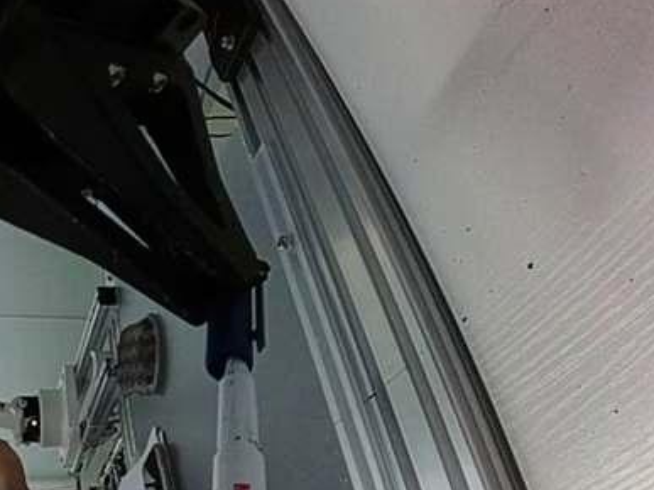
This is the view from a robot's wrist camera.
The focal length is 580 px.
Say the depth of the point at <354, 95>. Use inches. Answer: Approximately 13.9 in
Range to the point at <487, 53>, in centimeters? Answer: Approximately 26.0 cm
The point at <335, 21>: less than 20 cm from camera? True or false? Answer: False
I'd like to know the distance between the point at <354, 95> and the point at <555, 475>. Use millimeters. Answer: Approximately 243 mm
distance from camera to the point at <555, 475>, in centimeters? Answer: Approximately 21.1 cm
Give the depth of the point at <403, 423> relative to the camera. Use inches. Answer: Approximately 10.8 in
